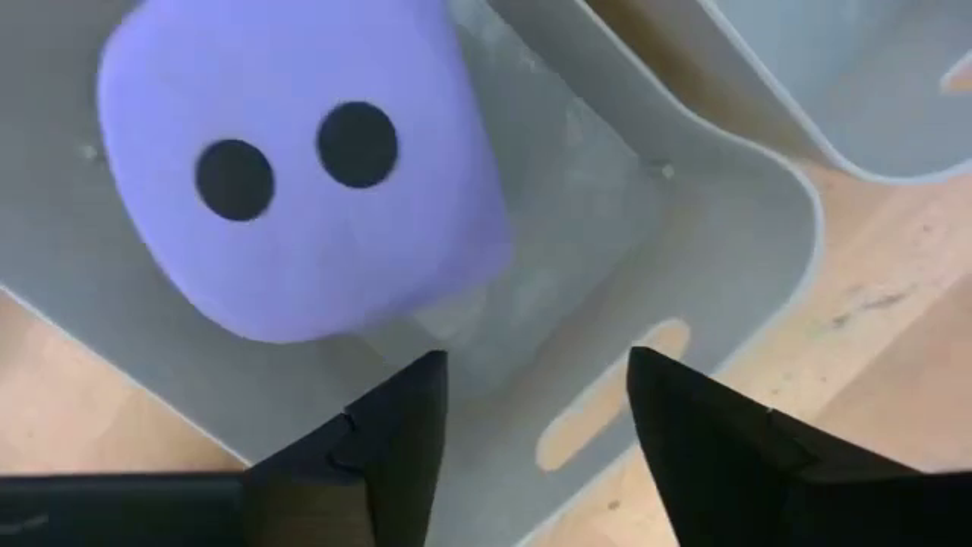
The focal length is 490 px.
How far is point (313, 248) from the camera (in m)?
0.11
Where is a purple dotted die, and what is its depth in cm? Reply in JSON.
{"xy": [301, 160], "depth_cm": 10.1}
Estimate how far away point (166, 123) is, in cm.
9.9
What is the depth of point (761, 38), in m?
0.17
